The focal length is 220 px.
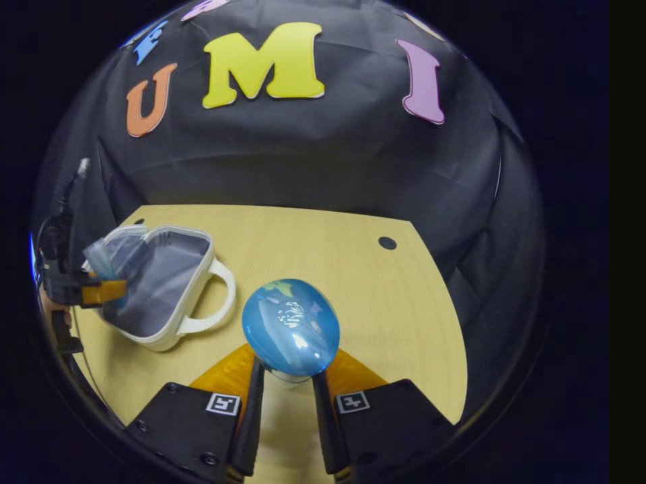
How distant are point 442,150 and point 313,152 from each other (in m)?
0.422

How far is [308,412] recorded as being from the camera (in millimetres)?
221

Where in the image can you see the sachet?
(97, 259)

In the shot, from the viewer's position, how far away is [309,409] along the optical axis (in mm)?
224

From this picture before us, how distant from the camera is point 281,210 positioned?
0.687 metres

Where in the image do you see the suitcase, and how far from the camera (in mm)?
(171, 336), 256 mm

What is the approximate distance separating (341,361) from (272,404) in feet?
0.753

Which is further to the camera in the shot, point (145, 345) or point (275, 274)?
point (275, 274)

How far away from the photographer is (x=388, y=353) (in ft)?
1.054

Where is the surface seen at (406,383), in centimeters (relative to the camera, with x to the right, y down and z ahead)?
(4.2, 6.9, 7.5)

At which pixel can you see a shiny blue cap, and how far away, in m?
(291, 326), 0.081 m

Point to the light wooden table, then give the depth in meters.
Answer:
(340, 269), 0.486 meters

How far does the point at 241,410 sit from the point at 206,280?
1.217ft

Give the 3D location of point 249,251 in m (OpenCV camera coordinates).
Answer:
(-0.173, 0.024, 0.507)

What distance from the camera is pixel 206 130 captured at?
532 millimetres

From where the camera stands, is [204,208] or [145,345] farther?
[204,208]

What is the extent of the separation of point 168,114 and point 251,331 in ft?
2.544

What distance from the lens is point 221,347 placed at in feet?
0.983

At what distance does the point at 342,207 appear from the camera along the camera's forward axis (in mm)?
726

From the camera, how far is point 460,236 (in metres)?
0.793

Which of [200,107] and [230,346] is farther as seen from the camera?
[200,107]
